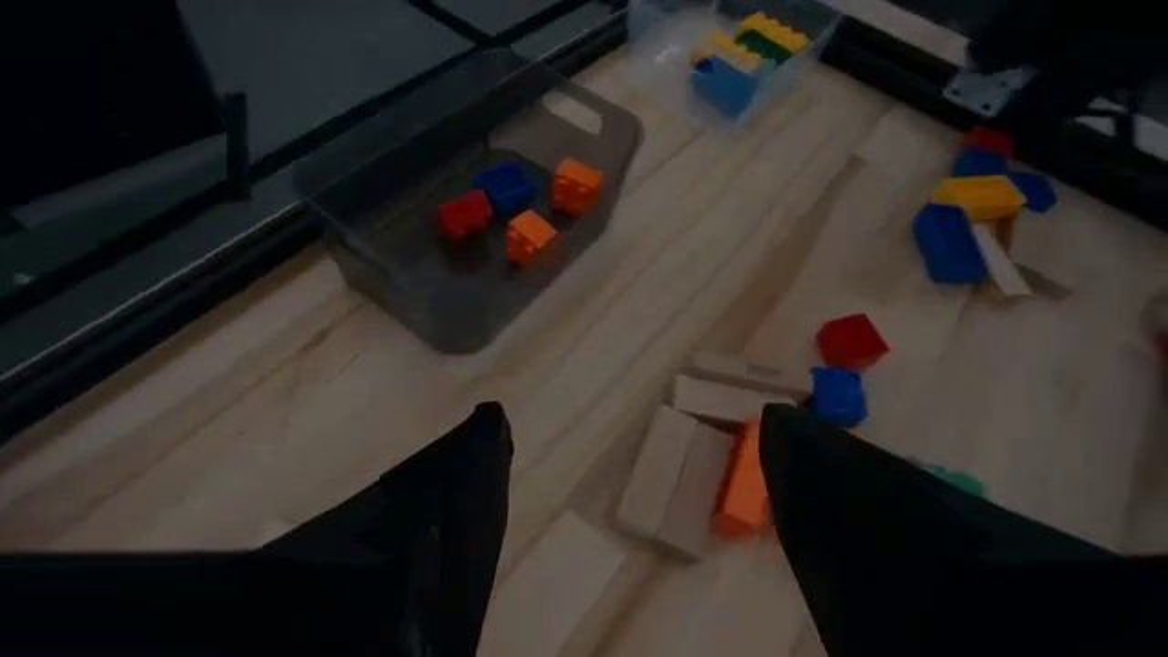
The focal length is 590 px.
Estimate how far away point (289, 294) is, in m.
0.39
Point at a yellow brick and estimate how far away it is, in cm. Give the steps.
Position in the image: (982, 194)
Endpoints: (933, 198), (1024, 198)
Apparent size = 1024 − 933 = 91 px
True size ≈ 7.7 cm
Depth = focal length × true size ÷ apparent size = 590 × 7.7 ÷ 91 = 49.9 cm
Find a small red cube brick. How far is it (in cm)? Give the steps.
Position in the image: (853, 345)
Endpoints: (833, 320), (866, 368)
Apparent size = √((866 − 833)² + (368 − 320)²) = 58 px
True size ≈ 3.8 cm
Depth = focal length × true size ÷ apparent size = 590 × 3.8 ÷ 58 = 38.7 cm
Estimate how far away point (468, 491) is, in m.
0.08
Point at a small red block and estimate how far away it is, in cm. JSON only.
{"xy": [982, 137], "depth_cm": 53.6}
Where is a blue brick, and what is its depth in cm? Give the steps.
Position in the image: (942, 230)
Endpoints: (932, 204), (962, 283)
Apparent size = √((962 − 932)² + (283 − 204)²) = 85 px
True size ≈ 6.9 cm
Depth = focal length × true size ÷ apparent size = 590 × 6.9 ÷ 85 = 47.9 cm
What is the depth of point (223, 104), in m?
1.68
